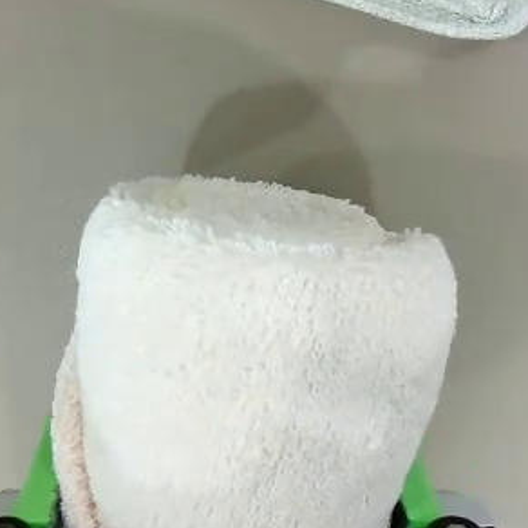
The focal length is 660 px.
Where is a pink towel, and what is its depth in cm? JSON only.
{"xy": [248, 407], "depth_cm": 9.0}
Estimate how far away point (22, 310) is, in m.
0.172
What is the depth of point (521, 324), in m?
0.163
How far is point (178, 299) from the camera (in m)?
0.087
